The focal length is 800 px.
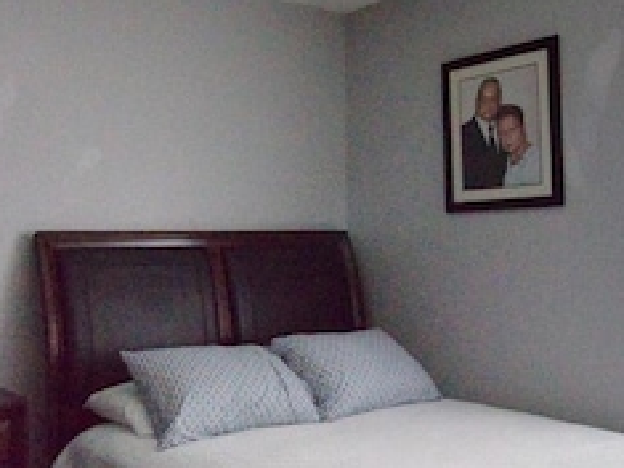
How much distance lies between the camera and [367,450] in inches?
99.2

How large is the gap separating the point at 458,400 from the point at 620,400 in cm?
69

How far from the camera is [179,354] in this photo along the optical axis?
112 inches

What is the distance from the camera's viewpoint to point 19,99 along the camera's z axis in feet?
9.61

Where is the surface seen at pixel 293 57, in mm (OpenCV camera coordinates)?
(-105, -850, 3848)

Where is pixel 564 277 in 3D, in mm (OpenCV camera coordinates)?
(945, 169, 3154)

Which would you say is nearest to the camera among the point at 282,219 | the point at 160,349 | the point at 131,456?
the point at 131,456

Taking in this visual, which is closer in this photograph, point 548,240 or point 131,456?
point 131,456

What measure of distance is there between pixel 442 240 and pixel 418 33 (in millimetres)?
953

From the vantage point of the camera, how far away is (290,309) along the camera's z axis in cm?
356

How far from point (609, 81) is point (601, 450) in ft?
4.31

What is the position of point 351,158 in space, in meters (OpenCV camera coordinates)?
(0.18, -0.38, 4.05)

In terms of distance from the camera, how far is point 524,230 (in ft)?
10.8

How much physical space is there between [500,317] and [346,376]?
0.73 meters

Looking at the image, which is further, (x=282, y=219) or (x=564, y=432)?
(x=282, y=219)

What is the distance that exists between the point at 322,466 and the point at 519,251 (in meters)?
1.40

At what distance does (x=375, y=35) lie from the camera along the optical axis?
391 centimetres

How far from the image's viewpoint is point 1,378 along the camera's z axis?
2.90 meters

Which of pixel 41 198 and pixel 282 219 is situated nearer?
pixel 41 198

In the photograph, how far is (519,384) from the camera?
3305 mm

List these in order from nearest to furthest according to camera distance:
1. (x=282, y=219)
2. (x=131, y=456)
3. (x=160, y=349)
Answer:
(x=131, y=456) → (x=160, y=349) → (x=282, y=219)

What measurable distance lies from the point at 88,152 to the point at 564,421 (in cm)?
211

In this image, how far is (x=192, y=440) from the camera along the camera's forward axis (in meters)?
2.57
